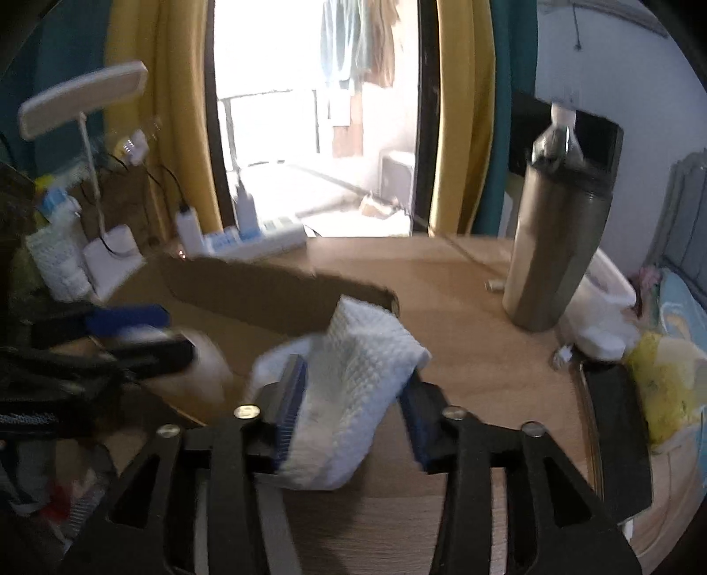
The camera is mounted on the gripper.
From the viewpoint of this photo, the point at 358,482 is 142 millimetres away.
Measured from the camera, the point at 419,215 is 1200 millimetres away.
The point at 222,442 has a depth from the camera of 61 millimetres.
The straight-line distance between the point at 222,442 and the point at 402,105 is 1716 millimetres.
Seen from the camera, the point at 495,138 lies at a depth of 727 millimetres.
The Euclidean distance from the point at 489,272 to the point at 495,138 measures 711 millimetres.
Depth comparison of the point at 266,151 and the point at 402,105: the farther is the point at 266,151.
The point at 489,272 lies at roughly 320 millimetres from the camera.
